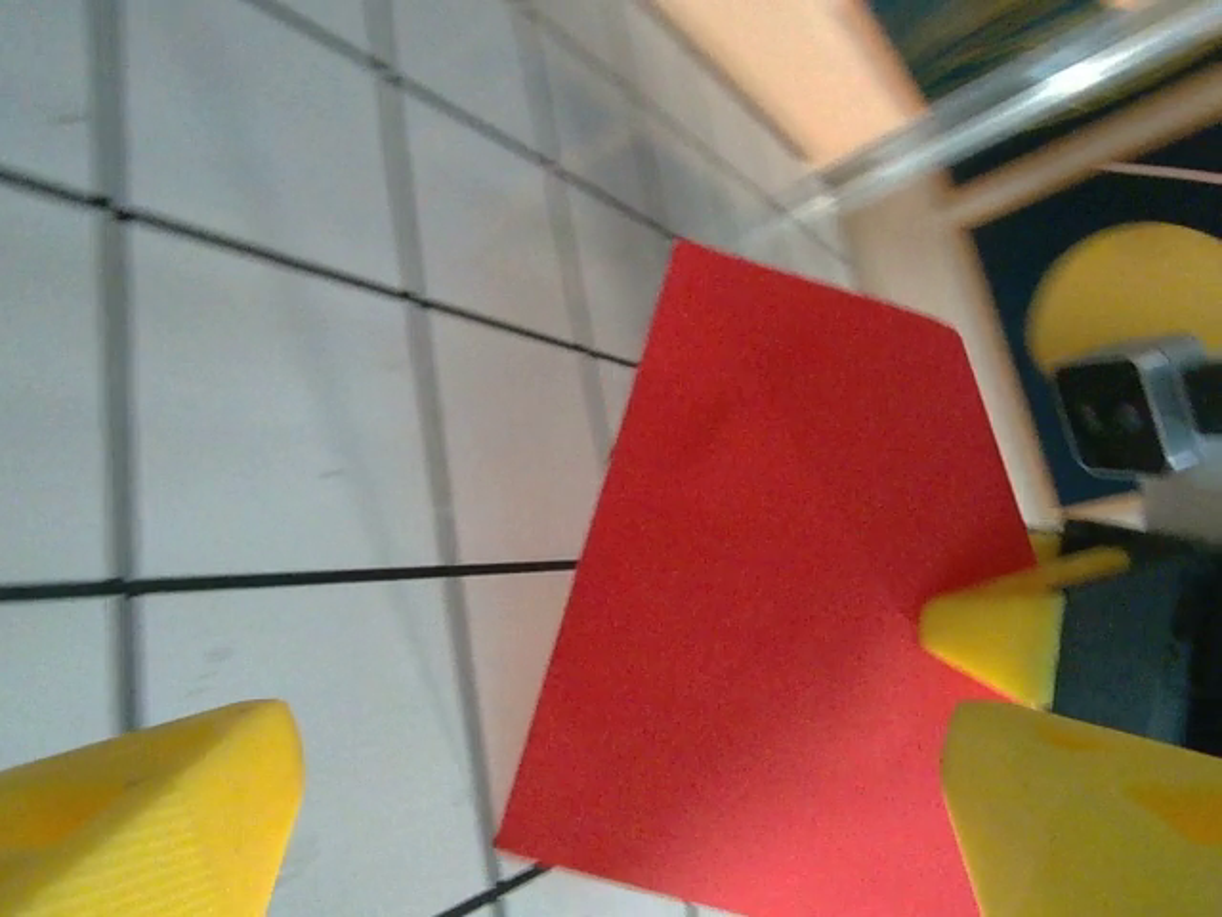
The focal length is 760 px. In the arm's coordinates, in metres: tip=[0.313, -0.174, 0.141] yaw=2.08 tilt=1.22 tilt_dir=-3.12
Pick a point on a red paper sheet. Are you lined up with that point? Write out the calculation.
Red paper sheet: pixel (745, 711)
Where the gripper would land if lowered straight down: (145, 798)
Gap right in the image: about 0.133 m
Gap up in the image: about 0.031 m
Image right, in the arm's axes = (cos(yaw), sin(yaw)) = (cos(2.08), sin(2.08)) = (-0.487, 0.873)
Image up, in the arm's axes = (-sin(yaw), cos(yaw)) = (-0.873, -0.487)
Move = gap right * image right + gap up * image up = 0.133 * (-0.487, 0.873) + 0.031 * (-0.873, -0.487) = (-0.092, 0.101) m
Goal = tip + move = (0.313, -0.174) + (-0.092, 0.101) = (0.221, -0.073) m
Distance to move = sqrt((-0.092)^2 + 0.101^2) = 0.137 m
Lined up (within 0.02 m)? 0.137 >= 0.02, so no
